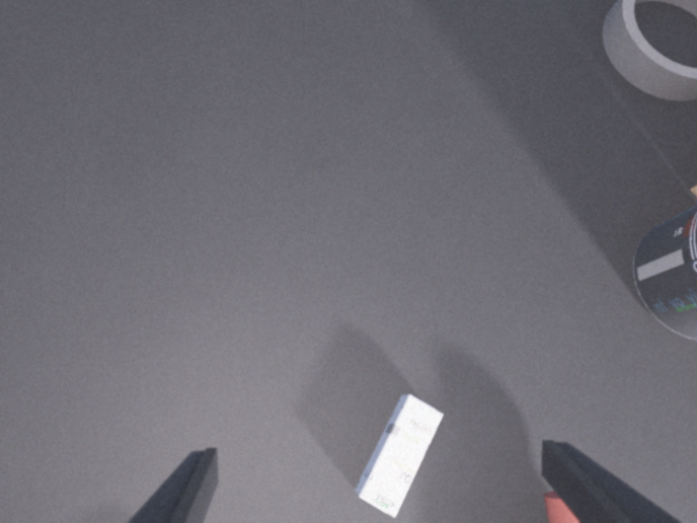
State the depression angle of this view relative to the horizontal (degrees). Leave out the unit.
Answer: 73
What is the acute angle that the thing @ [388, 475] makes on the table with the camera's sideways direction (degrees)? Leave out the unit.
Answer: 61
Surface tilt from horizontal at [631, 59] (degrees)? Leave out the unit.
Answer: 90
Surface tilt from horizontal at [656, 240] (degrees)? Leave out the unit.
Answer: 90
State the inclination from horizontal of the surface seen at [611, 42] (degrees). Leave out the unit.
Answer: 90
